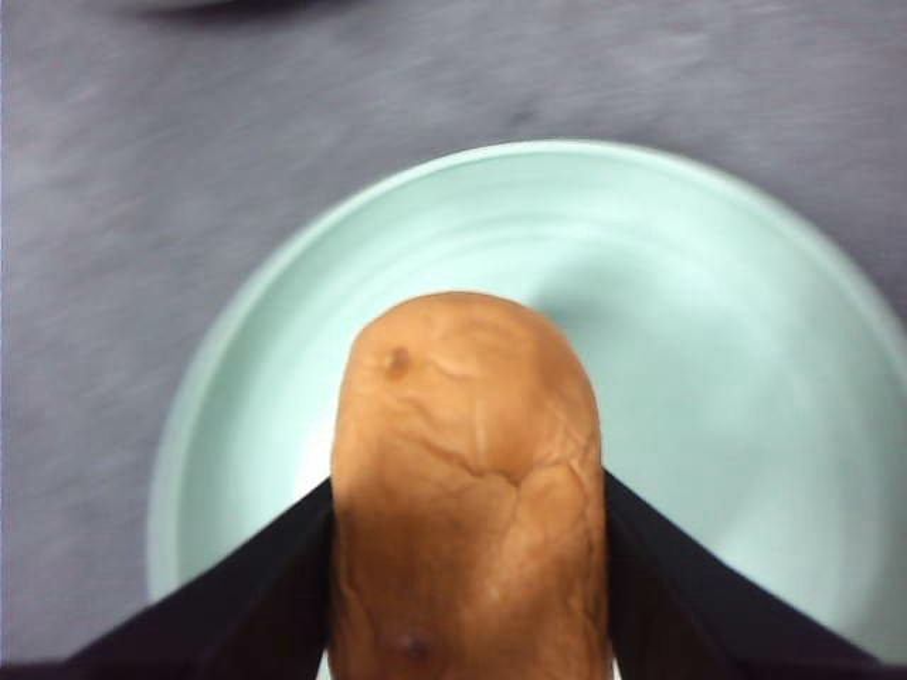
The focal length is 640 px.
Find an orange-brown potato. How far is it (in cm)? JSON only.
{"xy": [468, 574], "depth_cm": 9.5}
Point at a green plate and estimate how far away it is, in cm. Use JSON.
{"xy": [739, 347], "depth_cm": 18.0}
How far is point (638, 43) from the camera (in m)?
0.206
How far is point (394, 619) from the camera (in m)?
0.094
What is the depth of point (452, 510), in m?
0.097
